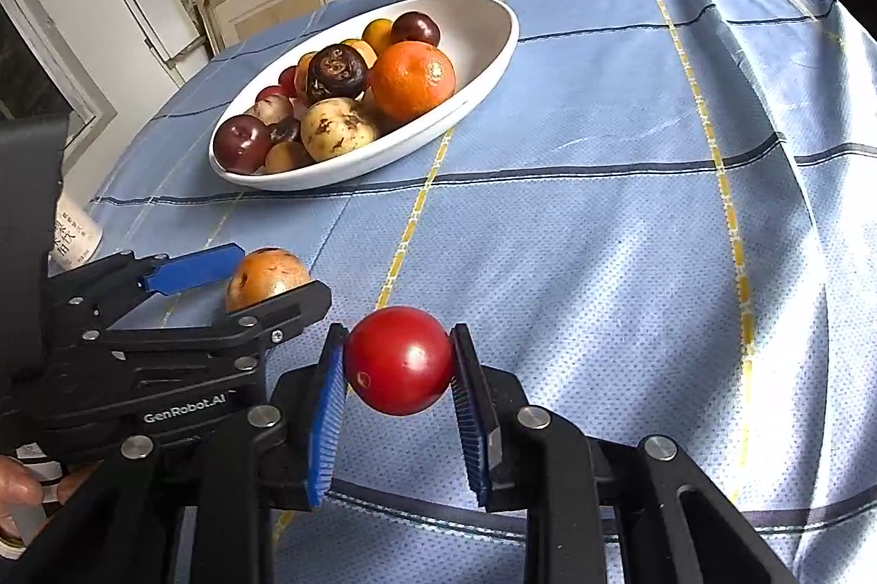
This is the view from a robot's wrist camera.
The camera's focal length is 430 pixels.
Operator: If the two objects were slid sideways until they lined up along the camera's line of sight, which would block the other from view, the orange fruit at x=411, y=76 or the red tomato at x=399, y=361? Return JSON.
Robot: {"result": "the red tomato"}
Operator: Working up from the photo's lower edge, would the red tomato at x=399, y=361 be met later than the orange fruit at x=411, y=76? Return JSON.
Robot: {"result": "no"}
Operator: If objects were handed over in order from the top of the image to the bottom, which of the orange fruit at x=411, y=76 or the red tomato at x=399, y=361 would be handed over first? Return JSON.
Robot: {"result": "the orange fruit"}
